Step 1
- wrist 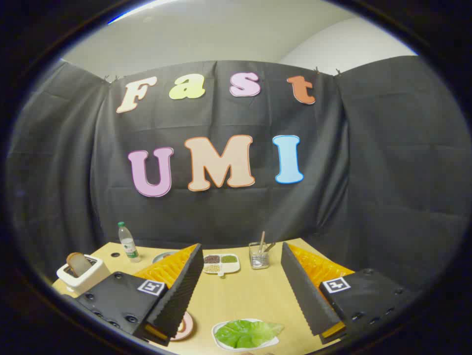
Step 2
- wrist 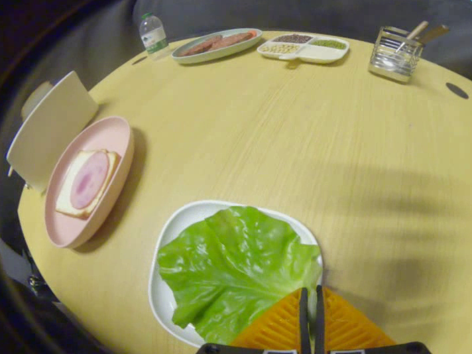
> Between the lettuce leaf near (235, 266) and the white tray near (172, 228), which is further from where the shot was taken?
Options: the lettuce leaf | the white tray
the white tray
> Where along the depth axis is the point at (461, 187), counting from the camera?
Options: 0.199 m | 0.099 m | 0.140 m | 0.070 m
0.140 m
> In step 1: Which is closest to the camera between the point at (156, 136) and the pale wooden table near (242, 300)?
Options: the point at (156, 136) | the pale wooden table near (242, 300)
the pale wooden table near (242, 300)
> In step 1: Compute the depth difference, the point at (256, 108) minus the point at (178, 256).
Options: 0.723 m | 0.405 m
0.723 m
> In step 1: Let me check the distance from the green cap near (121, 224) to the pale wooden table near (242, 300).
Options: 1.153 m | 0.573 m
0.573 m
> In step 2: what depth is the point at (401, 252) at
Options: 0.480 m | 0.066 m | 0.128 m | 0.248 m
0.128 m
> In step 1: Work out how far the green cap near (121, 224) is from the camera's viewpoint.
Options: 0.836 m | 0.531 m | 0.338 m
0.531 m
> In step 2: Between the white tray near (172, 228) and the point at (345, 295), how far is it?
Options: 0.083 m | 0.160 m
0.160 m
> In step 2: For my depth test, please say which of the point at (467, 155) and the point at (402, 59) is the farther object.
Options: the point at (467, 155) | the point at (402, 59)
the point at (402, 59)
